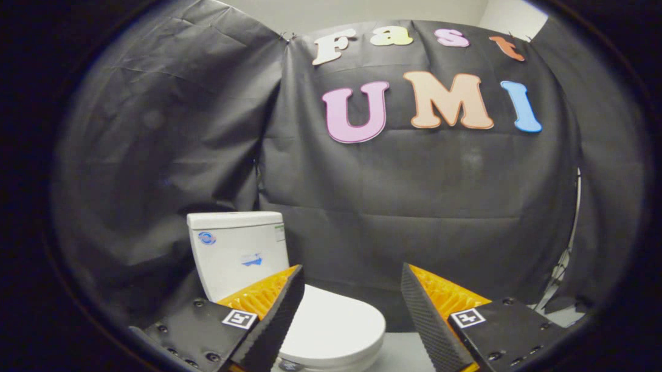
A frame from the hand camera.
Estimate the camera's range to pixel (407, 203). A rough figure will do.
0.68m
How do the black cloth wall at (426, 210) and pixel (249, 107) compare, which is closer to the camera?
The black cloth wall at (426, 210)
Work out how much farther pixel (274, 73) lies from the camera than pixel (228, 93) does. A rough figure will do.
0.16m
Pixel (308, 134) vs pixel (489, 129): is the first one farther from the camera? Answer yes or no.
Yes
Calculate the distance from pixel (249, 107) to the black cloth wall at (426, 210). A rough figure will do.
0.94m
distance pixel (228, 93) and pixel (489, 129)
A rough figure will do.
1.16m
